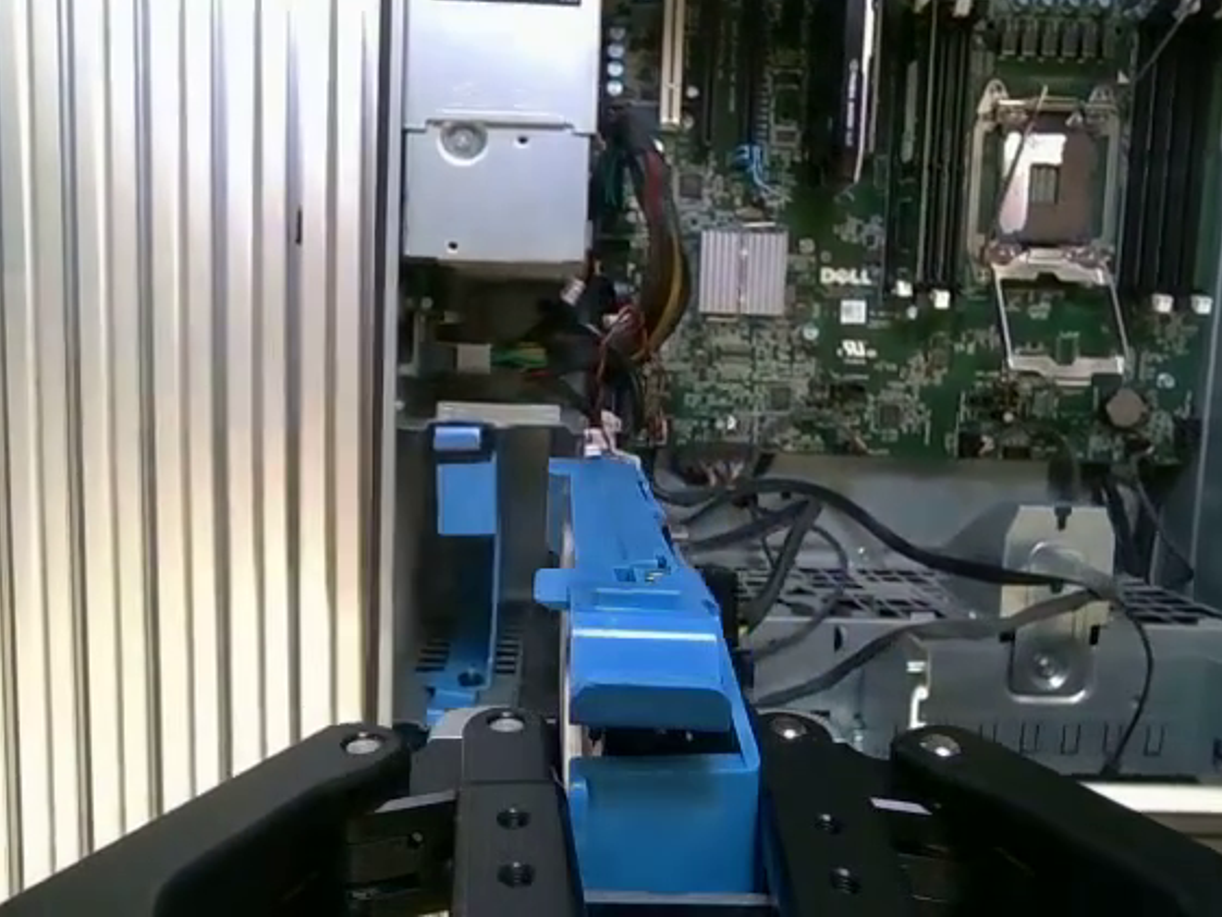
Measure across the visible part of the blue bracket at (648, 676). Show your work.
Real size: about 2.0 cm
Opposite edges: (566, 689), (730, 664)
Size in the image = sqrt((730 - 566)^2 + (689 - 664)^2) = 166 px
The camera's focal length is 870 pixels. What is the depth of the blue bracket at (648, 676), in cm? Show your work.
Distance from the camera = focal length * real size / size in the image = 870 * 2.0 / 166 = 10.5 cm
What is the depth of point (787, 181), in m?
0.447
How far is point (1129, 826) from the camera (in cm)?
9.2
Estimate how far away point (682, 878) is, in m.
0.101
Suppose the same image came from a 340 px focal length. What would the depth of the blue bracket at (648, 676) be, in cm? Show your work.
Distance from the camera = focal length * real size / size in the image = 340 * 2.0 / 166 = 4.1 cm
